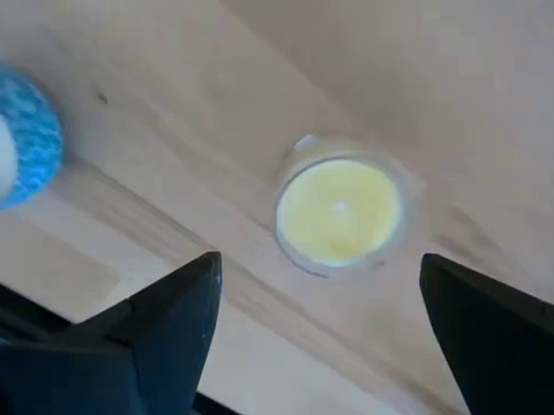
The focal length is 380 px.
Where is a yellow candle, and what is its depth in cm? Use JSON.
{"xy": [339, 209], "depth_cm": 14.4}
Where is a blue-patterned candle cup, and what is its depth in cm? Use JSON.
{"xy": [13, 96], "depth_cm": 13.5}
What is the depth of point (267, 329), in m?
0.213
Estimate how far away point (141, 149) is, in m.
0.171
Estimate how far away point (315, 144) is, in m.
0.171
